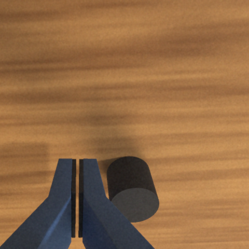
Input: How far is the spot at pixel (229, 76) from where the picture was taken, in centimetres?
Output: 10.8 centimetres
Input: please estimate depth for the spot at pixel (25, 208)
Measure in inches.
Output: 5.2 inches
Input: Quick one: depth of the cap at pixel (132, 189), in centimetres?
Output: 10.6 centimetres
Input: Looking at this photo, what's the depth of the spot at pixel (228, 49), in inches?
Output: 4.0 inches
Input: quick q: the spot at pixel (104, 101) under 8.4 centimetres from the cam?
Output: no
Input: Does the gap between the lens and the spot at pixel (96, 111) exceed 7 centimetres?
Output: yes
